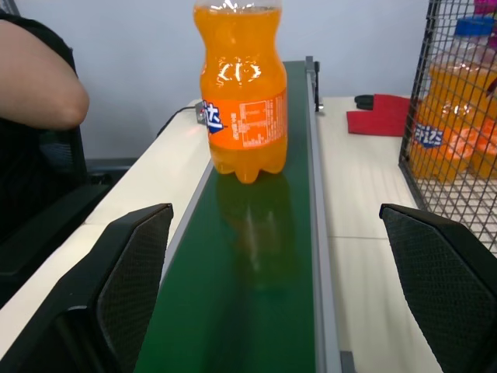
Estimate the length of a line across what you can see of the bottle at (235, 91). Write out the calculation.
Physical size ≈ 6.3 cm
Opposite edges: (201, 94), (285, 88)
Size in the image = √((285 − 201)² + (94 − 88)²) = 84 px
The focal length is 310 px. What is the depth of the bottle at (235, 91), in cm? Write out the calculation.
Depth = focal length × physical size / size in the image = 310 × 6.3 / 84 = 23.2 cm
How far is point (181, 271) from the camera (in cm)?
16.8
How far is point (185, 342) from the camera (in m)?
0.134
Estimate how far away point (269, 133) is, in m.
0.227
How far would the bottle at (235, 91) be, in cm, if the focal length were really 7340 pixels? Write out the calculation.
Depth = focal length × physical size / size in the image = 7340 × 6.3 / 84 = 550.5 cm
